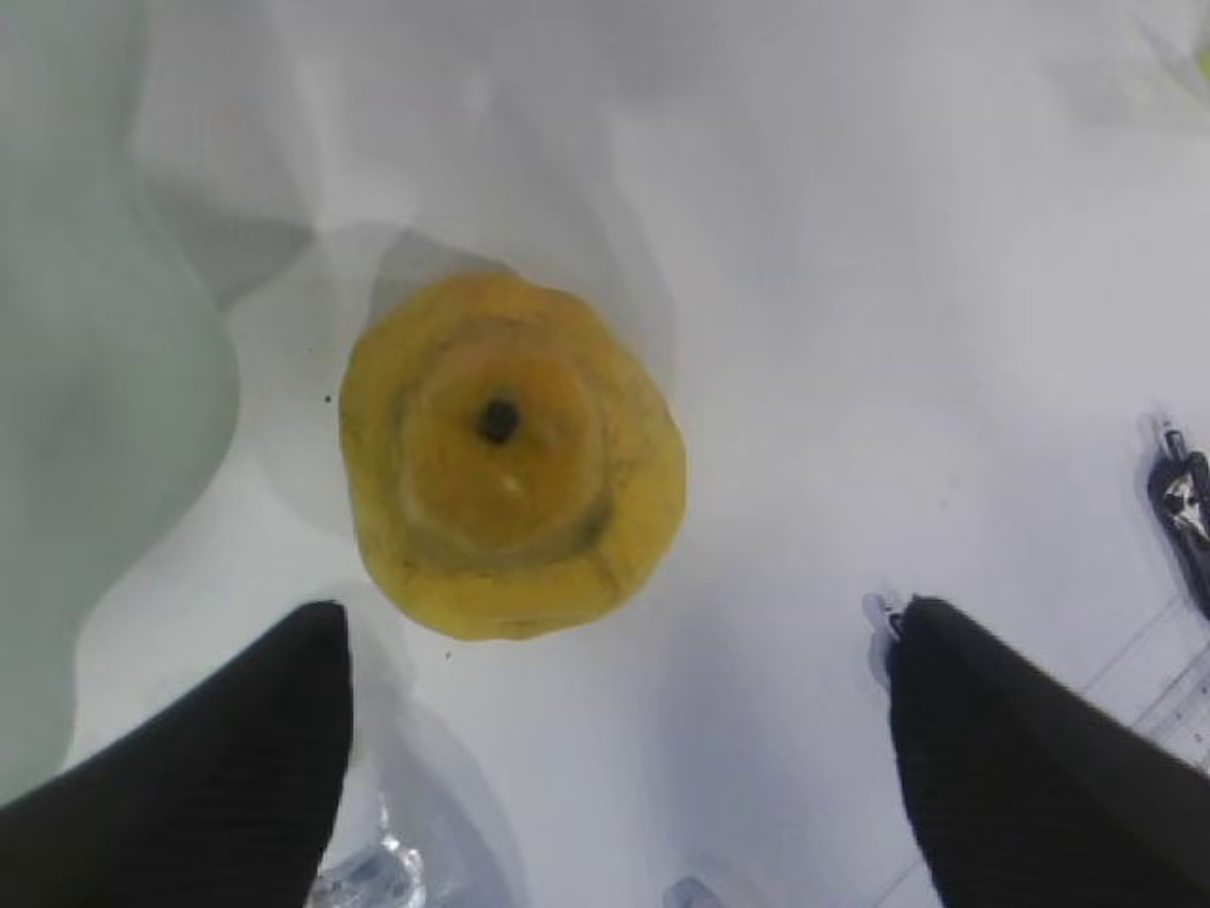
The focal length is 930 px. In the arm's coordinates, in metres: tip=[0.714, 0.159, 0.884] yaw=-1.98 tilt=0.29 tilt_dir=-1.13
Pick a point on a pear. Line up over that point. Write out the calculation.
Pear: at (513, 456)
Spot straight below the gripper: (573, 568)
Offset right in the picture ≈ -0.013 m
Offset up in the picture ≈ 0.024 m
Picture right, in the arm's axes = (cos(yaw), sin(yaw)) = (cos(-1.98), sin(-1.98)) = (-0.398, -0.917)
Picture up, in the arm's axes = (-sin(yaw), cos(yaw)) = (0.917, -0.398)
Move = offset right · picture right + offset up · picture up = -0.013 · (-0.398, -0.917) + 0.024 · (0.917, -0.398) = (0.027, 0.002) m
Target = tip + move = (0.714, 0.159) + (0.027, 0.002) = (0.741, 0.161) m
Length of the move = √(0.027² + 0.002²) = 0.027 m
Lined up before moving (within 0.02 m)? 0.027 ≥ 0.02, so no
